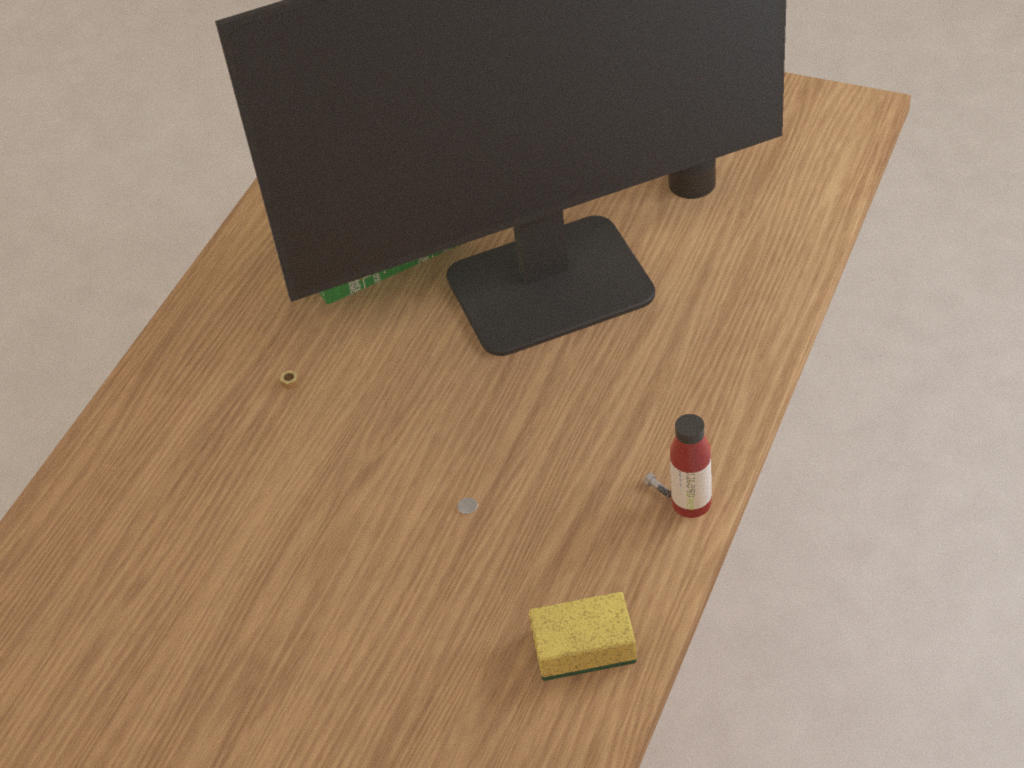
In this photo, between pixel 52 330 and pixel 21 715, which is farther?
pixel 52 330

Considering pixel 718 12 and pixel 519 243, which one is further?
pixel 519 243

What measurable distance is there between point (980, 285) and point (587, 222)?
3.524ft

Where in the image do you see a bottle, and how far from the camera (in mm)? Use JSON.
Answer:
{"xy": [690, 467], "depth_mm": 1773}

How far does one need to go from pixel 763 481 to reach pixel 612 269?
746 millimetres

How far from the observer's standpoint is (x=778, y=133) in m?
2.05

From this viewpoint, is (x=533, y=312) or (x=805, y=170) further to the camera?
(x=805, y=170)

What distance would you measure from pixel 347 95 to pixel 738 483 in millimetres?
583

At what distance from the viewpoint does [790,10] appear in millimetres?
3511

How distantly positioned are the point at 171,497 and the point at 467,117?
0.53 m

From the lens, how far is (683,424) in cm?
175.6

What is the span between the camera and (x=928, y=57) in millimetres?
3371

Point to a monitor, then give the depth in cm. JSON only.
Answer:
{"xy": [492, 137], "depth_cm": 188.7}

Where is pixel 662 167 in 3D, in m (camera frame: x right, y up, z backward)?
(0.175, 0.252, -2.015)

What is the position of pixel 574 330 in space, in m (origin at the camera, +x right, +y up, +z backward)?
(0.073, 0.063, -2.029)

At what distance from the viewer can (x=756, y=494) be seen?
106.19 inches

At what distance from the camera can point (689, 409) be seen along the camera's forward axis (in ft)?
6.35

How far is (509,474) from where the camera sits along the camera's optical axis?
1.90m

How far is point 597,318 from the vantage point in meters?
2.03
